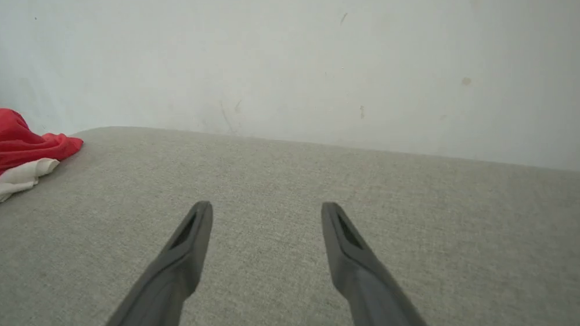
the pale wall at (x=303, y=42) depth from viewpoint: 0.42 m
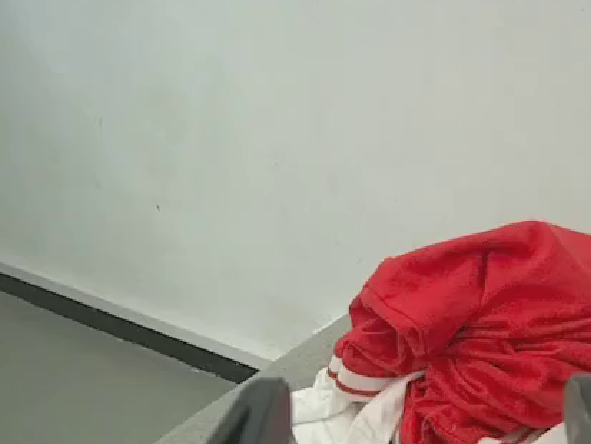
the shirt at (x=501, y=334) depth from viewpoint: 0.33 m
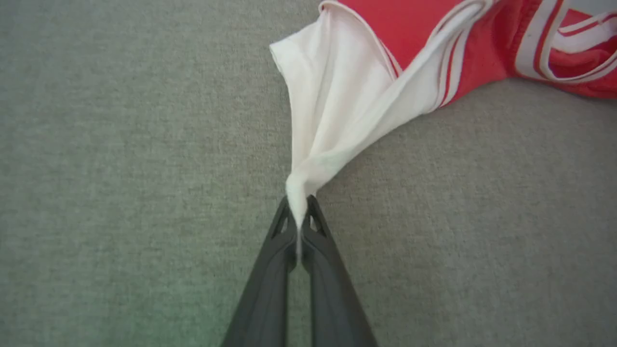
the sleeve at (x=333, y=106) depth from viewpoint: 0.13 m
